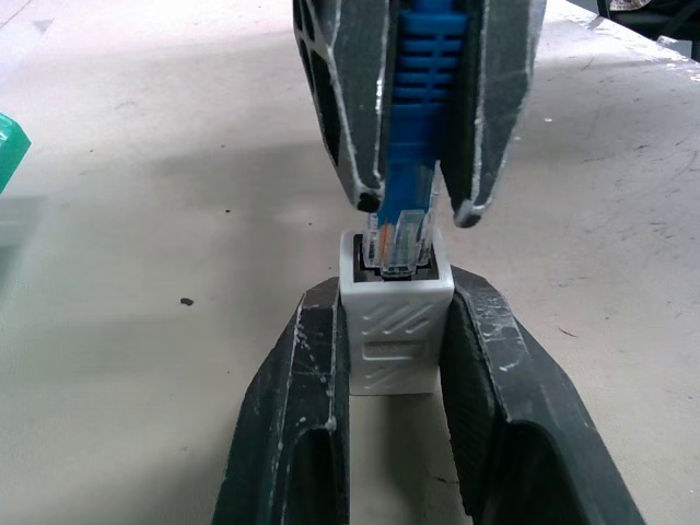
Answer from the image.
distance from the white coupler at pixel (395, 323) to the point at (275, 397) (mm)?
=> 28 millimeters
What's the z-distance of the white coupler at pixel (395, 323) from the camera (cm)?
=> 8.3 centimeters
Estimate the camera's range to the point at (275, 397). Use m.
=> 0.064 meters
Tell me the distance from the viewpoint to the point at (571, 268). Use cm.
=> 11.8 centimeters
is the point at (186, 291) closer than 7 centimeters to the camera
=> no
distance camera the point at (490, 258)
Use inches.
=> 4.8 inches
